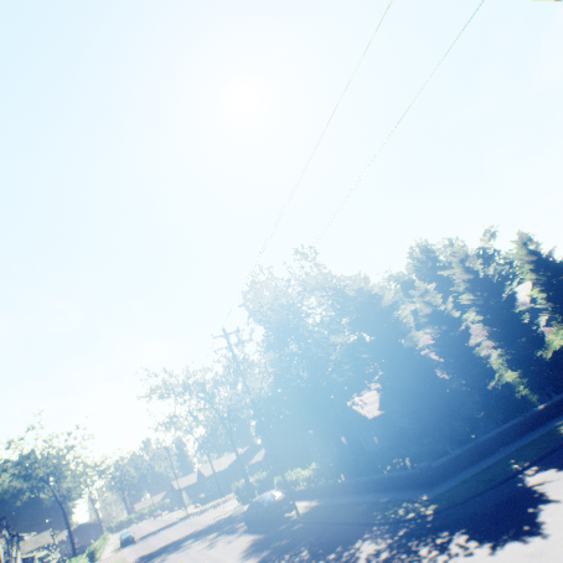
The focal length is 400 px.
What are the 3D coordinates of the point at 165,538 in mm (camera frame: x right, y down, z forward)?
(-12234, 27224, 38681)

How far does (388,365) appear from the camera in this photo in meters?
21.0

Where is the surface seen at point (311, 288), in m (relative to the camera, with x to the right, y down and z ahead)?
(1.86, 0.64, 26.71)

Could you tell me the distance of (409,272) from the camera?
8152cm

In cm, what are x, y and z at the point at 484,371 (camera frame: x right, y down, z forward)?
(1047, 489, 2184)

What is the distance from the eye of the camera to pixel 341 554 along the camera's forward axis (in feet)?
41.8

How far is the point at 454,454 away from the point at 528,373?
8212mm

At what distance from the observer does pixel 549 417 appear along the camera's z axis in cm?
2083

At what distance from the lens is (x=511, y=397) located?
21.8m

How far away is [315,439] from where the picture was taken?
4274cm

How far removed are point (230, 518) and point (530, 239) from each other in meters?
32.4

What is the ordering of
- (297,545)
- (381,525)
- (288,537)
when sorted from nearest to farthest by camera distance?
(381,525)
(297,545)
(288,537)

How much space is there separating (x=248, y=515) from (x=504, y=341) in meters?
18.9

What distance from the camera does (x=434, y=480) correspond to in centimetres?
1681

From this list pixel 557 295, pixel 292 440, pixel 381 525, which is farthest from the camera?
pixel 292 440

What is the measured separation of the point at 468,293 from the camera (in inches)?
1043

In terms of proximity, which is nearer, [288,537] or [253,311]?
[288,537]

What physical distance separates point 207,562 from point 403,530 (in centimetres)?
1228

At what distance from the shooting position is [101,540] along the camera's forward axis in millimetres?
55032

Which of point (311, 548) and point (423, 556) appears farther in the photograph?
point (311, 548)

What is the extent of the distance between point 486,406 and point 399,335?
5.47 meters

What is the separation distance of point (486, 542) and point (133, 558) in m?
35.9

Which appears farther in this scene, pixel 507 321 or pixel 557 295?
pixel 557 295
